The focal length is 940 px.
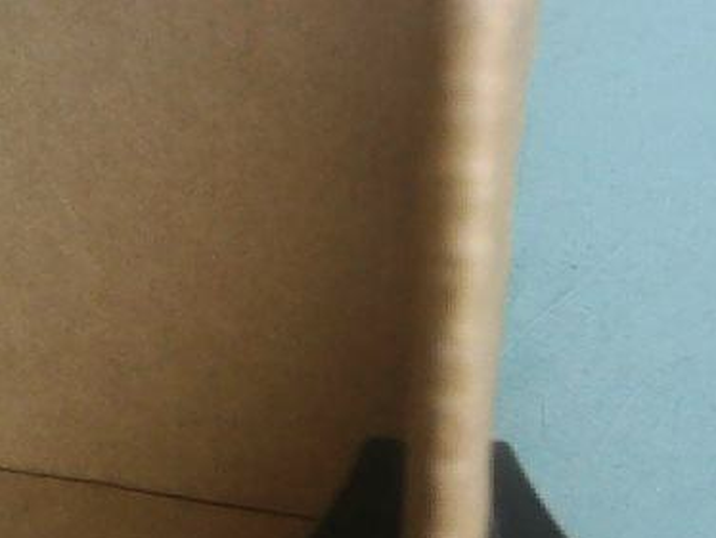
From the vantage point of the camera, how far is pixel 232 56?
0.529 ft

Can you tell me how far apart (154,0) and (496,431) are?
0.22 m

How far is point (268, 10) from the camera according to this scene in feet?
0.52

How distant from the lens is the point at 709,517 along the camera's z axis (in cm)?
33.1

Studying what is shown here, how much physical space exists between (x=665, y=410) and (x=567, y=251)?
0.07 meters

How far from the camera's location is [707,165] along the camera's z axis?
348 mm

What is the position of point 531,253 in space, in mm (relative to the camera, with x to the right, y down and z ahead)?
(63, -6, 342)

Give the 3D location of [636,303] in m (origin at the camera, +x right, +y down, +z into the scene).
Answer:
(0.102, 0.013, 0.340)

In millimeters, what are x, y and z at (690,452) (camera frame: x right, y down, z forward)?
(119, 66, 334)

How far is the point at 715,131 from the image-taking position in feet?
1.15

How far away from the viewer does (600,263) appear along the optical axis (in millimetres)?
342

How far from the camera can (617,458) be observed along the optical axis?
332mm

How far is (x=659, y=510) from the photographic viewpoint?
33.1 cm

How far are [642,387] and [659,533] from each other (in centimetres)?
5.1

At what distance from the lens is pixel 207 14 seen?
0.16 metres

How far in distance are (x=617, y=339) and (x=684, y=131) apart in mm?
84
